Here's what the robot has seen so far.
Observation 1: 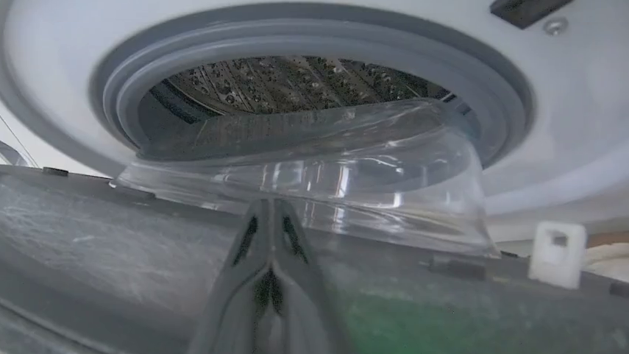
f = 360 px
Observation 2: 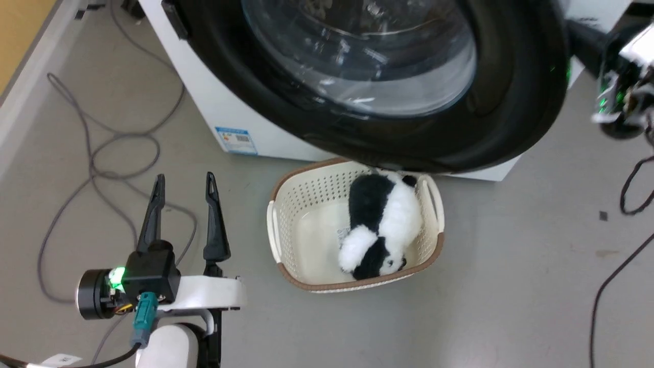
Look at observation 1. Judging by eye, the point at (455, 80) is 22 cm from the camera.
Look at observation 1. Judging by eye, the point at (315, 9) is 18 cm from the camera.
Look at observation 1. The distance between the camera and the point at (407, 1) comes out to 17 cm.
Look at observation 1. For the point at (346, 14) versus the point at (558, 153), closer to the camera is the point at (346, 14).
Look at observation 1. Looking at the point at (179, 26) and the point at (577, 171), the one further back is the point at (577, 171).
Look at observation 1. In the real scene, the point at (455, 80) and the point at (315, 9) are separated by 9 cm, point to point.
